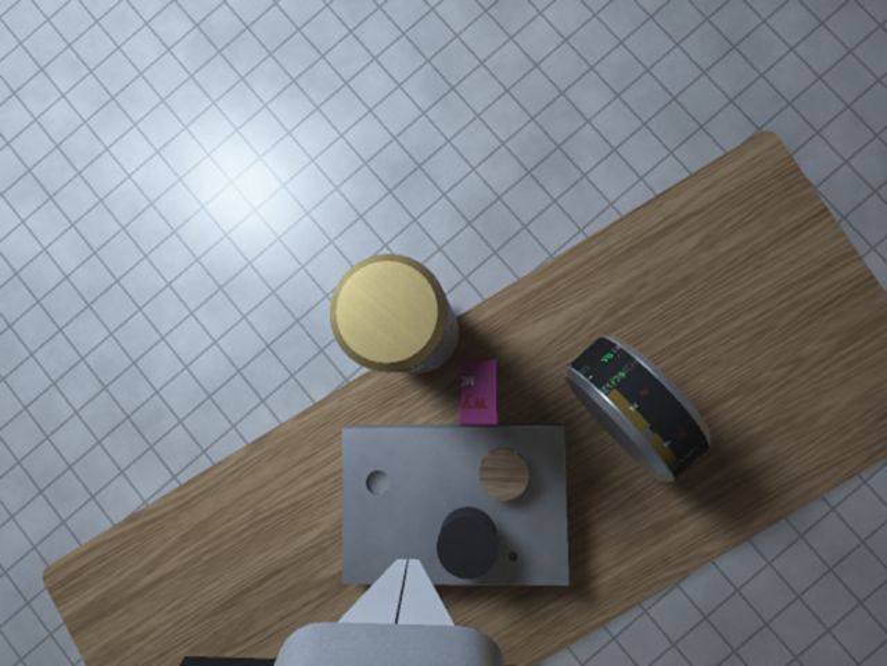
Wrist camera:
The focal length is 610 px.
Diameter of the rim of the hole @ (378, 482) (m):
0.015
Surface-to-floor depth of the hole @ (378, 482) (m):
0.006
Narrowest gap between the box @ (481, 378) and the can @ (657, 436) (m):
0.040
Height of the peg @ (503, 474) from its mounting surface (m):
0.012
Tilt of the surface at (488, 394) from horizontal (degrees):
1
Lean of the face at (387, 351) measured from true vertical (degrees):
90
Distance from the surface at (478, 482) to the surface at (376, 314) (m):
0.149
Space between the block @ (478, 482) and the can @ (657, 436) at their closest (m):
0.018
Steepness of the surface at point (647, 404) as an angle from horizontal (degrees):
7
